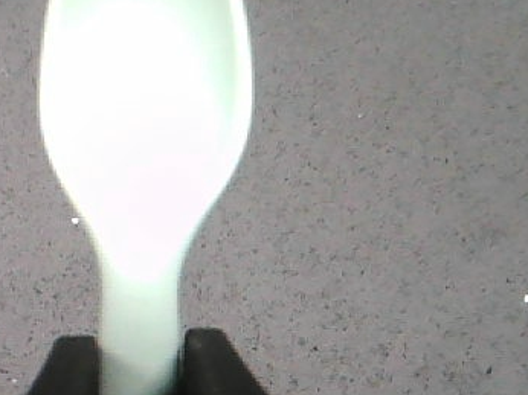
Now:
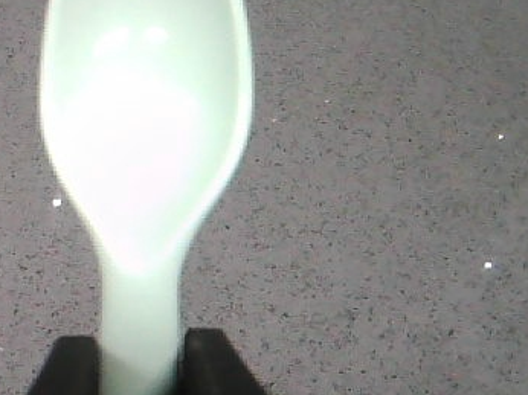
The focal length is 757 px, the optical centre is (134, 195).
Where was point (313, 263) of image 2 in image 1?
[344, 292]
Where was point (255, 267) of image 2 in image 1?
[283, 296]
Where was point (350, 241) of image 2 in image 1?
[383, 269]
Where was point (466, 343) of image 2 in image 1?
[503, 384]
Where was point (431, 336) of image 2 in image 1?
[467, 375]
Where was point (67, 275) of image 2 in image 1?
[85, 300]
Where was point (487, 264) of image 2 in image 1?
[526, 298]
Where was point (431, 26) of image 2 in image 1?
[469, 38]
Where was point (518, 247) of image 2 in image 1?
out of view
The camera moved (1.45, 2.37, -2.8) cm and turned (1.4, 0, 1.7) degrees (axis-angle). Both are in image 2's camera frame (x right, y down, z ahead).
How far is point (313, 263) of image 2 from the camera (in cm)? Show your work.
In image 1: (344, 292)
Lens distortion: small
Without the rotation = (344, 292) rotated by (-1.4, 0, -1.7) degrees = (348, 305)
Disparity in y = 305 - 263 = 42 px
Pixels from centre = 305 - 195 = 110 px
Depth = (focal length * move down - pixels from centre * move ahead) / disparity = (757 * 2.37 - 110 * (-2.8)) / 42 = (1794.09 - (-308)) / 42 = 2102.09 / 42 = 50.0 cm
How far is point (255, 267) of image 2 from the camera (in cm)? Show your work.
In image 1: (283, 296)
Lens distortion: small
Without the rotation = (283, 296) rotated by (-1.4, 0, -1.7) degrees = (287, 310)
Disparity in y = 310 - 267 = 43 px
Pixels from centre = 310 - 195 = 115 px
Depth = (focal length * move down - pixels from centre * move ahead) / disparity = (757 * 2.37 - 115 * (-2.8)) / 43 = (1794.09 - (-322)) / 43 = 2116.09 / 43 = 49.2 cm
